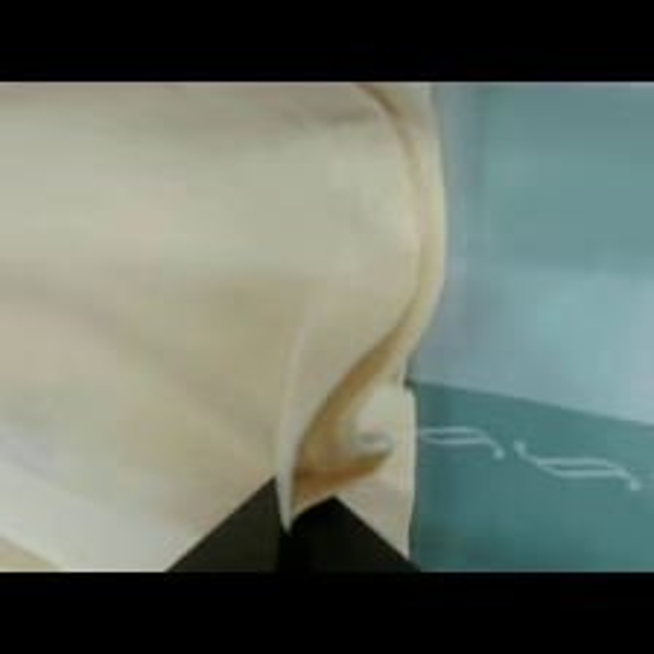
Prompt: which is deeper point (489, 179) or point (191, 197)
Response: Point (191, 197).

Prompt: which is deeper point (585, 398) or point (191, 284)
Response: Point (191, 284).

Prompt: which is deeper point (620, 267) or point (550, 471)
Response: Point (550, 471).

